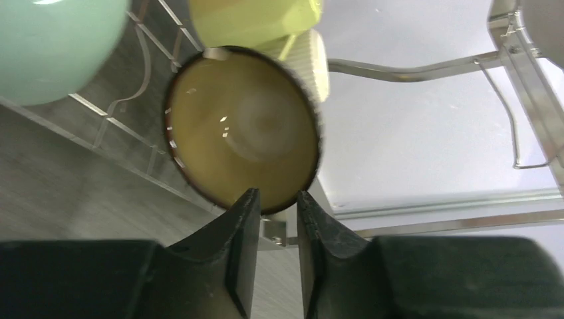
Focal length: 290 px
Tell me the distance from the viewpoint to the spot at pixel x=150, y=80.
Estimated at 0.260 metres.
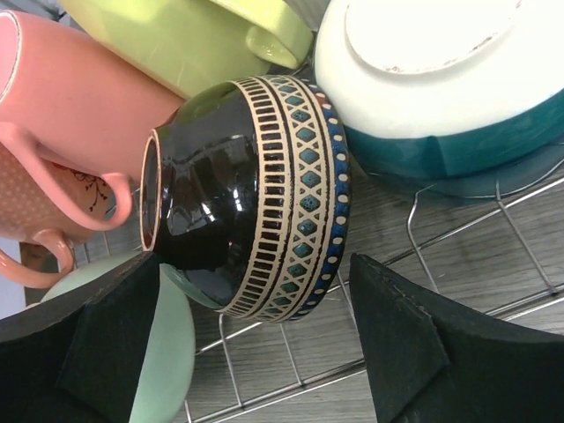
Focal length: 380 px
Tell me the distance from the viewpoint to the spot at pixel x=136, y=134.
Estimated at 0.223 metres.
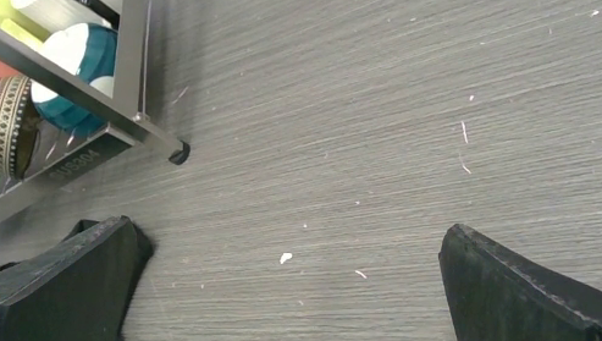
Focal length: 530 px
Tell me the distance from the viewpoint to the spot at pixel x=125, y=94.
Estimated at 0.473 metres.
